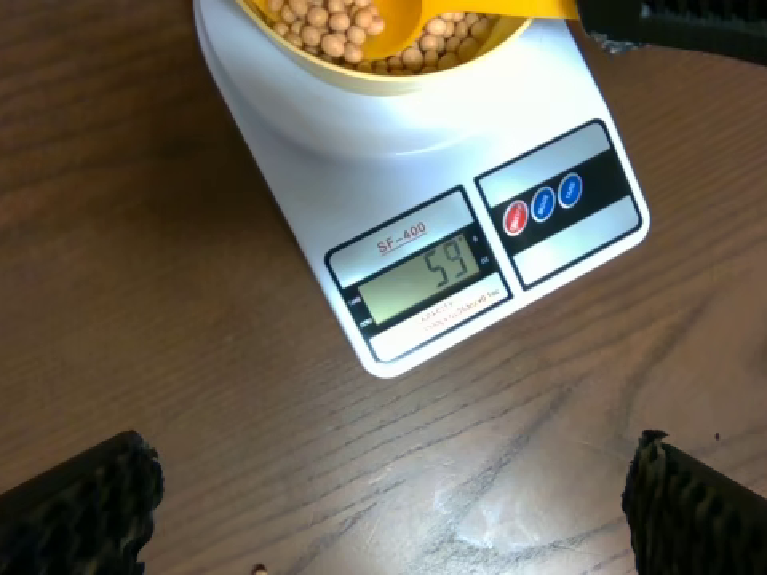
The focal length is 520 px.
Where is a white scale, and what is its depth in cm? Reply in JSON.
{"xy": [454, 186], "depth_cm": 22.5}
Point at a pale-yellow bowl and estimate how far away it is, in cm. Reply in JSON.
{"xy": [361, 82], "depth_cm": 18.6}
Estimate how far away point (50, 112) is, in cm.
22.4
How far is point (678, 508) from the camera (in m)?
0.09
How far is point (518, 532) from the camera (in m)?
0.25
